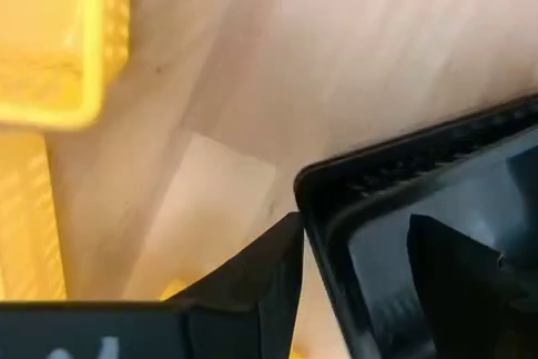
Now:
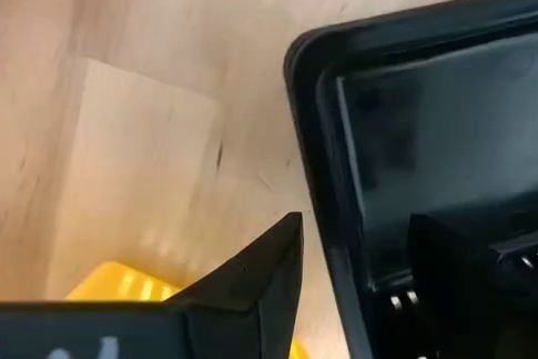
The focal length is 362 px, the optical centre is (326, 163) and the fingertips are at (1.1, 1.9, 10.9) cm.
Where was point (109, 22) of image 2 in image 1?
[212, 108]
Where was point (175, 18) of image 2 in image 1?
[258, 108]
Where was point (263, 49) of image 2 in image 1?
[314, 134]
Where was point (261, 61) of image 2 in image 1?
[311, 143]
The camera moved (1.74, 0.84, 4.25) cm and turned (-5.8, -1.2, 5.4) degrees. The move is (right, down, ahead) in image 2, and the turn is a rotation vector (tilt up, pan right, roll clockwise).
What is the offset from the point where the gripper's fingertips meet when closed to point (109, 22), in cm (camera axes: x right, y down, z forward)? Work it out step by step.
Match in image 1: (212, 108)
Lens distortion: small
With the camera's turn undone = (212, 108) rotated by (5.8, 1.2, -5.4) degrees = (212, 81)
Parallax in x = 212 − 109 = 103 px
Pixels from centre = 212 − 326 = -114 px
Depth = (focal length × move right − pixels from centre × move ahead) ÷ parallax = (362 × 1.74 − (-114) × 4.25) ÷ 103 = (629.88 − (-484.5)) ÷ 103 = 1114.38 ÷ 103 = 10.8 cm
Right of the camera = (x − centre x) × depth ÷ focal length = (109 − 326) × 10.8 ÷ 362 = -6.5 cm
Down from the camera = (y − centre y) × depth ÷ focal length = (22 − 163) × 10.8 ÷ 362 = -4.2 cm
From the fingertips = (right, down, depth) − fingertips = (-6.5, -4.2, 10.8) − (1.1, 1.9, 10.9) = (-7.6, -6.1, -0.1) cm
Would closing now pinch that exact spot? no
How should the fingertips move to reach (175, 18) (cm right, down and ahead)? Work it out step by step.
Match in image 1: (258, 108)
Lens distortion: small
With the camera's turn undone = (258, 108) rotated by (5.8, 1.2, -5.4) degrees = (258, 77)
Parallax in x = 258 − 175 = 83 px
Pixels from centre = 258 − 326 = -68 px
Depth = (focal length × move right − pixels from centre × move ahead) ÷ parallax = (362 × 1.74 − (-68) × 4.25) ÷ 83 = (629.88 − (-289)) ÷ 83 = 918.88 ÷ 83 = 11.1 cm
Right of the camera = (x − centre x) × depth ÷ focal length = (175 − 326) × 11.1 ÷ 362 = -4.6 cm
Down from the camera = (y − centre y) × depth ÷ focal length = (18 − 163) × 11.1 ÷ 362 = -4.4 cm
From the fingertips = (right, down, depth) − fingertips = (-4.6, -4.4, 11.1) − (1.1, 1.9, 10.9) = (-5.7, -6.3, 0.2) cm
Would closing now pinch that exact spot? no
